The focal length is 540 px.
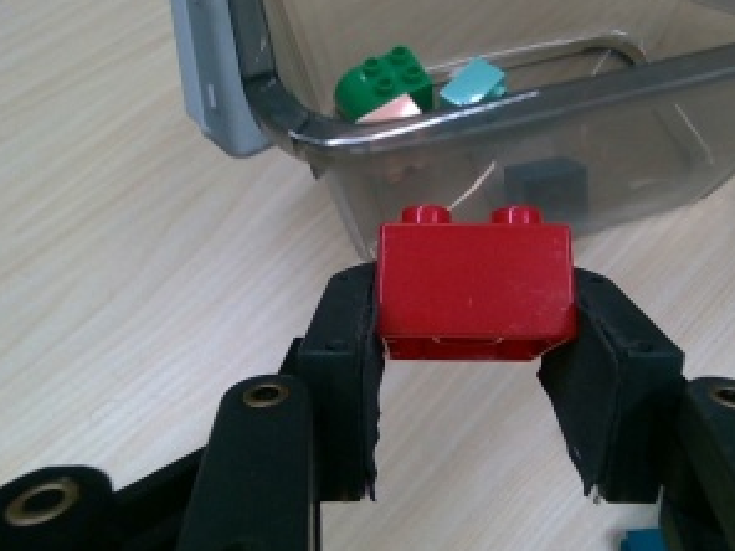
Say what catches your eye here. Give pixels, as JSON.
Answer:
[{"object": "clear bin", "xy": [589, 103]}]

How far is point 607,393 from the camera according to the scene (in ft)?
0.243

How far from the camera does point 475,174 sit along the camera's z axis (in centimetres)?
17.7

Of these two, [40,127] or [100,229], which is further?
[40,127]

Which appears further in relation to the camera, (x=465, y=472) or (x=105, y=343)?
(x=105, y=343)

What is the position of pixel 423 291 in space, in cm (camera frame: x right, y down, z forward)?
(1.0, 0.3, 9.1)

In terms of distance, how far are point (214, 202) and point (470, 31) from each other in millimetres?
186

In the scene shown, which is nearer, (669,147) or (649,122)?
(649,122)

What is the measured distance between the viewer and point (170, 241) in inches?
11.31

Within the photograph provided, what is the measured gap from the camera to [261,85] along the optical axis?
154 mm

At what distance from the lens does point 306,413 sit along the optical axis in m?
0.068

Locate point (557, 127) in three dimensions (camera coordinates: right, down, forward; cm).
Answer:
(5.2, -4.0, 14.3)

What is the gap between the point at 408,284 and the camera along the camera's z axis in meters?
0.092

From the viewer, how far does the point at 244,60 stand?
6.28 inches

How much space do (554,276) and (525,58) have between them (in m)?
0.265

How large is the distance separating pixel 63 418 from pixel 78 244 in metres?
0.090

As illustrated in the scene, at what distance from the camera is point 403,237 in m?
0.094

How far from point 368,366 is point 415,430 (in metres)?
0.165
